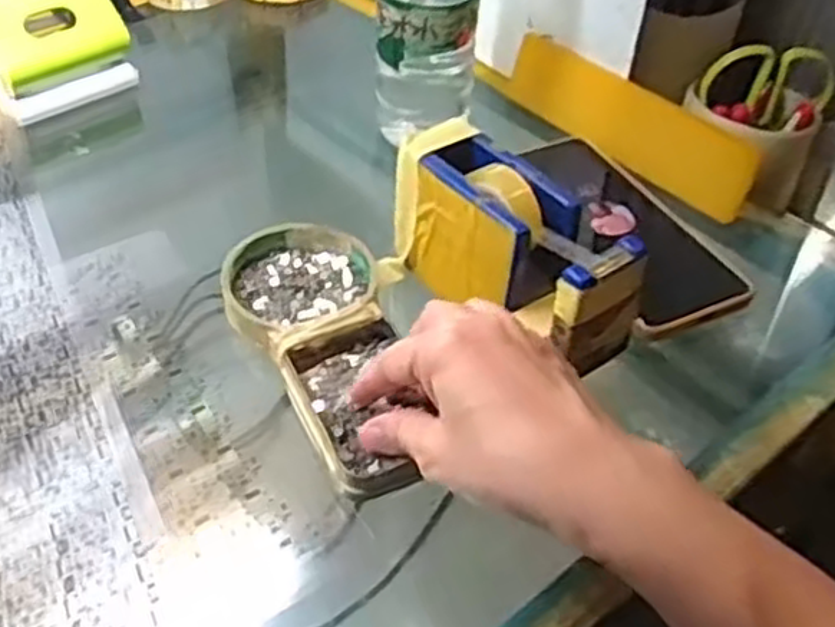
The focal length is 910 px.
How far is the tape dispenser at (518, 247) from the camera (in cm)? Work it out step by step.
Edge pixels: (396, 170), (633, 332)
True size ≈ 14.8 cm
Apparent size = √((633 − 396)² + (332 − 170)²) = 287 px
Distance from the camera = focal length × true size ÷ apparent size = 910 × 14.8 ÷ 287 = 46.9 cm
